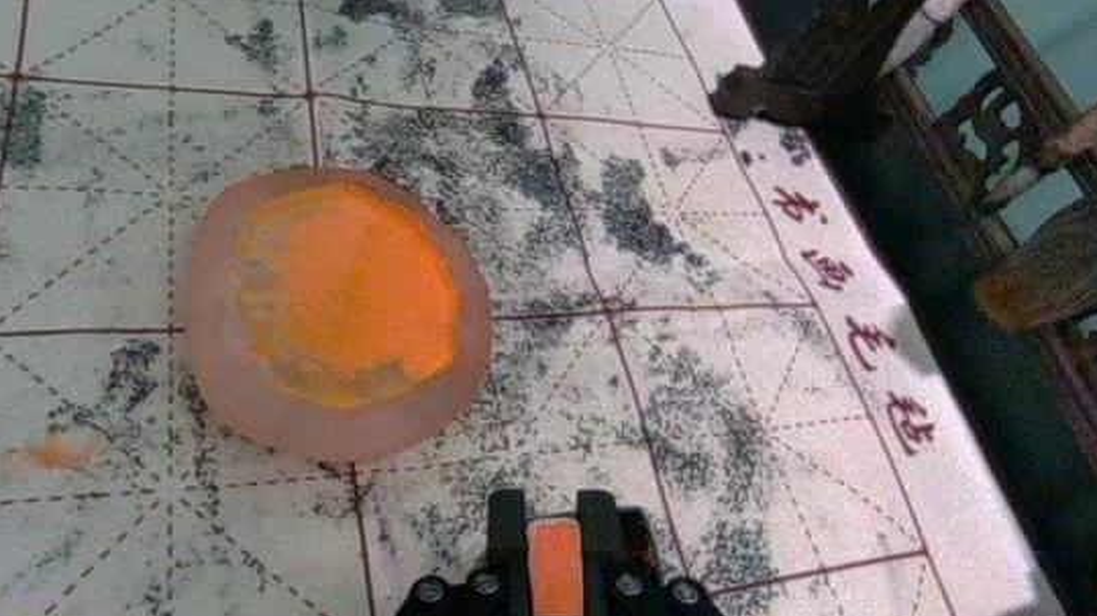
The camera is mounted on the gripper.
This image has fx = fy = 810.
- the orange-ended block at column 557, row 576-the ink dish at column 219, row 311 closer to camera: the orange-ended block
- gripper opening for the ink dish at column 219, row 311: 0.095 meters
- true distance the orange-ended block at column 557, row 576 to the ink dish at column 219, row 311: 0.136 meters
